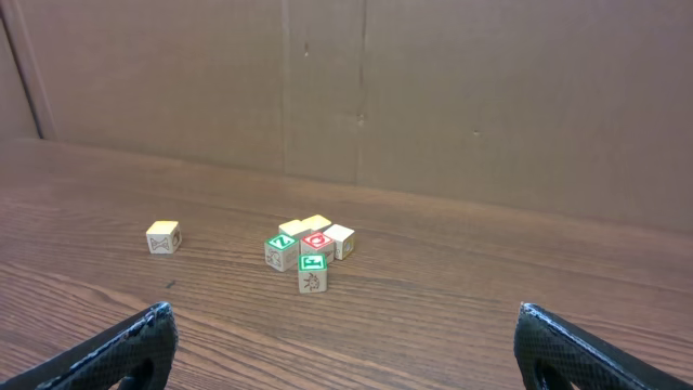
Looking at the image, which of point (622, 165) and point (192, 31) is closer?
point (622, 165)

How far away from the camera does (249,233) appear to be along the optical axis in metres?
0.491

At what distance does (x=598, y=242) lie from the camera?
0.496 metres

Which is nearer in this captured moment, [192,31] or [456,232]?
[456,232]

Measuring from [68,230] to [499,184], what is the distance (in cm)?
64.9

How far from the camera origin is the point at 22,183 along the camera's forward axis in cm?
61.9

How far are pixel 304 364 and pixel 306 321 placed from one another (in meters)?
0.050

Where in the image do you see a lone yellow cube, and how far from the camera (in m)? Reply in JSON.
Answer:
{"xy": [162, 235], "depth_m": 0.431}

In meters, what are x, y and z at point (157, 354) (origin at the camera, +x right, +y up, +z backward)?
(-0.046, -0.040, -0.086)

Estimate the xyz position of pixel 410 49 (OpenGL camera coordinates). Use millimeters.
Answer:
(104, 221, -536)

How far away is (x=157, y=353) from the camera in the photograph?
0.086 metres

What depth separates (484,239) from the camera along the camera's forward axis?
49.4cm

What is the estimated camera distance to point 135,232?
482 millimetres

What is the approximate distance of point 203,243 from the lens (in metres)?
0.465

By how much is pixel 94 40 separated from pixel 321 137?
519 mm

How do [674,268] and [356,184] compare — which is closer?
[674,268]

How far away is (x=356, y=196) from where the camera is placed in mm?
610

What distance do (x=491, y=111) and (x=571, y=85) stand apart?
109mm
